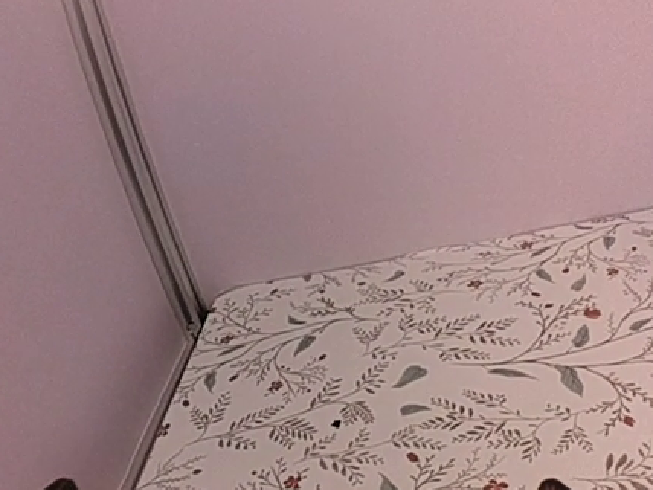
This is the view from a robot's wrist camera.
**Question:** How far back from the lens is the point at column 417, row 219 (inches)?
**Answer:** 23 in

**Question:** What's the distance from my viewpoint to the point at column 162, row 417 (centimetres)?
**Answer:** 47 cm

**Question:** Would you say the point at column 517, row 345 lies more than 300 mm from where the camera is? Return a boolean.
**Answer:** true

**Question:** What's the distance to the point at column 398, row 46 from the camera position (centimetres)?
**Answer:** 50 cm

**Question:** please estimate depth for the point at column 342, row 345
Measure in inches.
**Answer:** 19 in

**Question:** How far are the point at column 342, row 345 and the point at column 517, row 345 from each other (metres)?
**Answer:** 0.16 m

